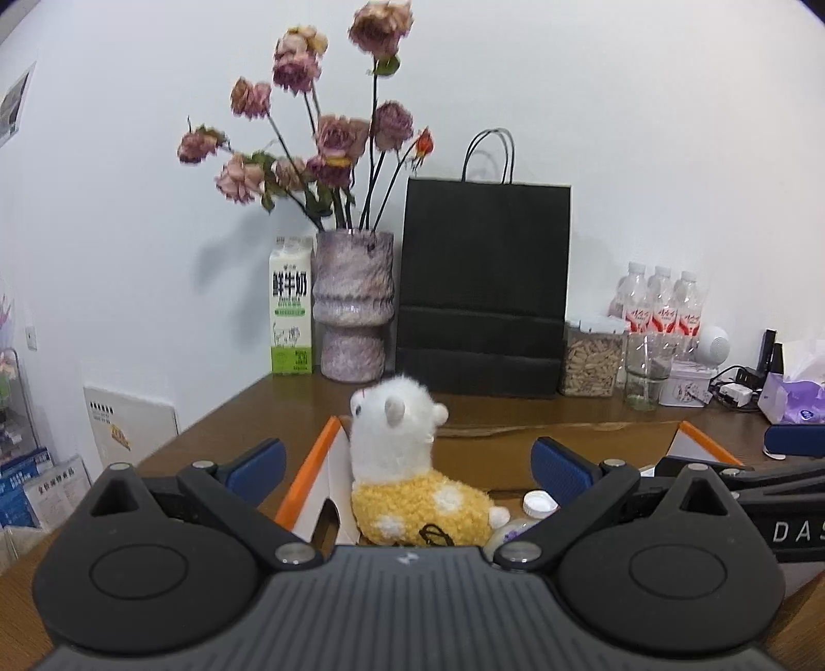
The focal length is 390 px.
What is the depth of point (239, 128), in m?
0.658
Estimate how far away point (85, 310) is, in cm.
81.7
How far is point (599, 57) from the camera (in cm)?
52.9
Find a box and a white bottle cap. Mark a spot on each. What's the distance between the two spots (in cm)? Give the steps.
Box: pixel (290, 259), depth ≈ 60.6 cm
White bottle cap: pixel (537, 504), depth ≈ 29.0 cm
Gap in the image plane ≈ 40.8 cm
Depth gap = 60.6 - 29.0 = 31.6 cm
Total distance = √(gap in the image plane² + depth gap²) = √(40.8² + 31.6²) = 51.6 cm
